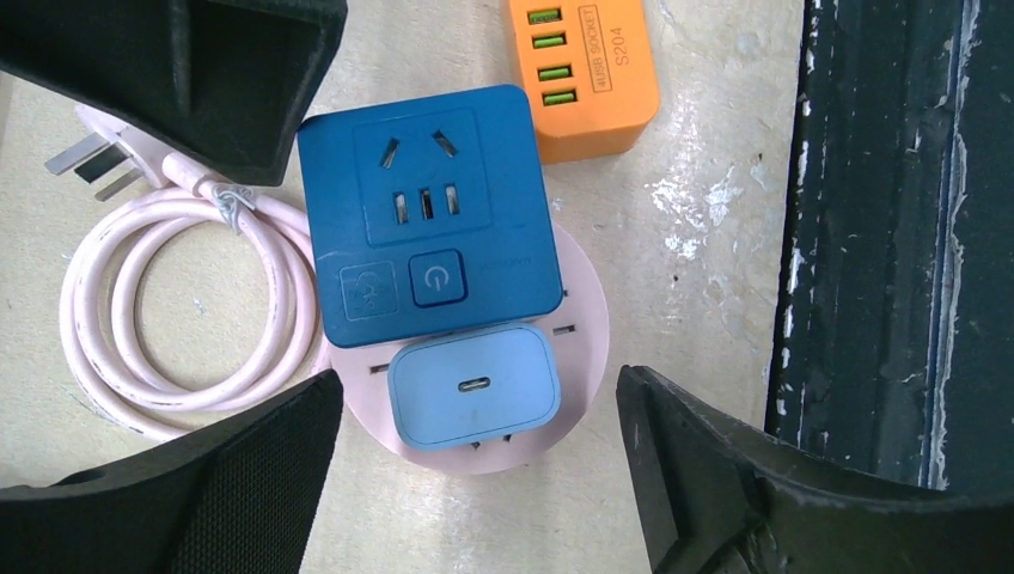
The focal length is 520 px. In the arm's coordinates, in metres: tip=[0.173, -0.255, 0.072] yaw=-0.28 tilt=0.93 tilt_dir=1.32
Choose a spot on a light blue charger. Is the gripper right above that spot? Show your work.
Light blue charger: at (474, 382)
Spot straight below the gripper: (487, 375)
Offset right in the image ~ -0.002 m
Offset up in the image ~ -0.001 m
Image right, in the arm's axes = (cos(yaw), sin(yaw)) = (cos(-0.28), sin(-0.28)) = (0.961, -0.276)
Image up, in the arm's axes = (-sin(yaw), cos(yaw)) = (0.276, 0.961)
Move = offset right * image right + offset up * image up = -0.002 * (0.961, -0.276) + (-0.001) * (0.276, 0.961) = (-0.002, 0.000) m
Target = tip + move = (0.173, -0.255) + (-0.002, 0.000) = (0.171, -0.255) m
Distance to move = sqrt((-0.002)**2 + 0.000**2) = 0.002 m
Lined up (within 0.02 m)? 0.002 < 0.02, so yes
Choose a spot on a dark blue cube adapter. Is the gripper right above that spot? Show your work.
Dark blue cube adapter: at (434, 248)
Spot straight below the gripper: (487, 375)
Offset right in the image ~ -0.011 m
Offset up in the image ~ 0.032 m
Image right, in the arm's axes = (cos(yaw), sin(yaw)) = (cos(-0.28), sin(-0.28)) = (0.961, -0.276)
Image up, in the arm's axes = (-sin(yaw), cos(yaw)) = (0.276, 0.961)
Move = offset right * image right + offset up * image up = -0.011 * (0.961, -0.276) + 0.032 * (0.276, 0.961) = (-0.002, 0.034) m
Target = tip + move = (0.173, -0.255) + (-0.002, 0.034) = (0.171, -0.221) m
Distance to move = sqrt((-0.002)**2 + 0.034**2) = 0.034 m
Lined up (within 0.02 m)? 0.034 >= 0.02, so no
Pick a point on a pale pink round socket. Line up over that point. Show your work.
Pale pink round socket: at (582, 313)
Spot straight below the gripper: (487, 375)
Offset right in the image ~ 0.031 m
Offset up in the image ~ 0.019 m
Image right, in the arm's axes = (cos(yaw), sin(yaw)) = (cos(-0.28), sin(-0.28)) = (0.961, -0.276)
Image up, in the arm's axes = (-sin(yaw), cos(yaw)) = (0.276, 0.961)
Move = offset right * image right + offset up * image up = 0.031 * (0.961, -0.276) + 0.019 * (0.276, 0.961) = (0.035, 0.010) m
Target = tip + move = (0.173, -0.255) + (0.035, 0.010) = (0.208, -0.245) m
Distance to move = sqrt(0.035**2 + 0.010**2) = 0.036 m
Lined up already (within 0.02 m)? 0.036 >= 0.02, so no
